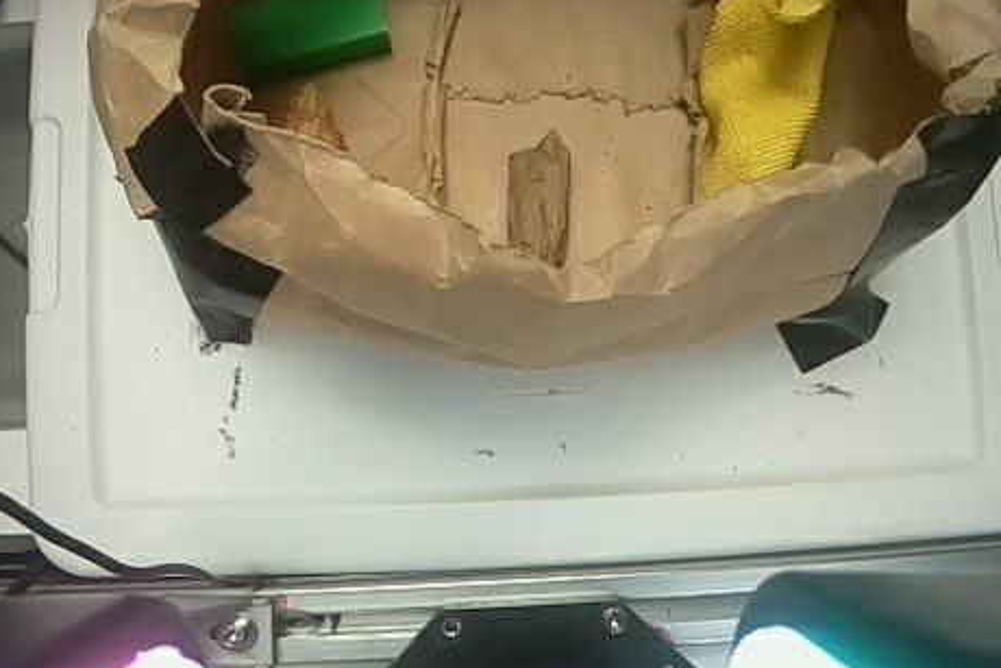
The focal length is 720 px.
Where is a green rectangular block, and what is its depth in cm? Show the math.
Pixel: (320, 25)
Opposite edges: (236, 47), (381, 9)
Span in the image = √((381 - 236)² + (47 - 9)²) = 150 px
Real span ≈ 6.0 cm
Depth = focal length · real span / span in the image = 720 · 6.0 / 150 = 28.8 cm
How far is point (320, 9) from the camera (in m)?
0.281
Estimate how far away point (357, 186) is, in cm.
16.0
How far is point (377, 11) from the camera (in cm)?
28.0
